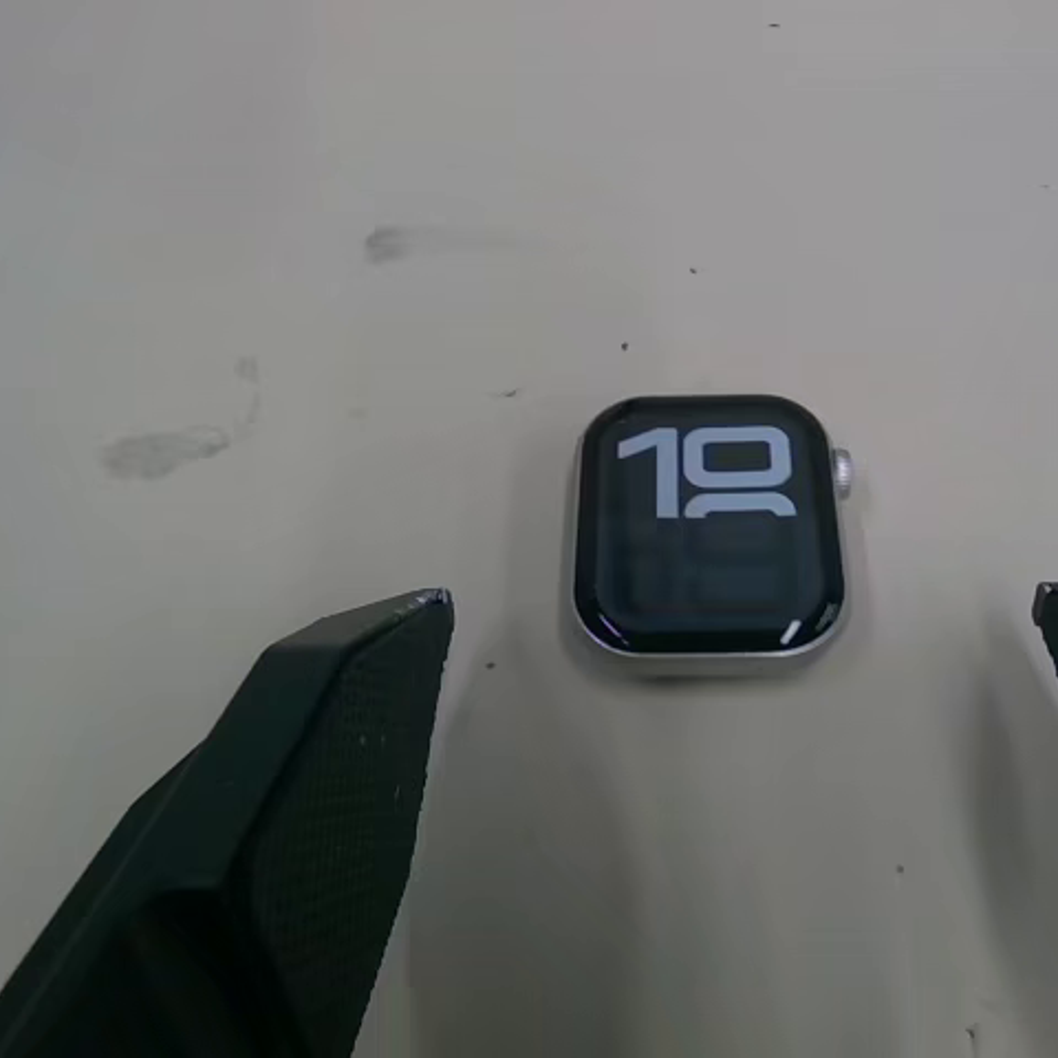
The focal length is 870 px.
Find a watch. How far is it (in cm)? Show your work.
Pixel: (708, 534)
Opposite edges: (709, 397), (709, 673)
Apparent size = 673 - 397 = 276 px
Actual size ≈ 3.7 cm
Distance = focal length × actual size / apparent size = 870 × 3.7 / 276 = 11.7 cm
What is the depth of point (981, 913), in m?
0.09
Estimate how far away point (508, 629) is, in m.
0.11
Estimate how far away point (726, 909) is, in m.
0.09
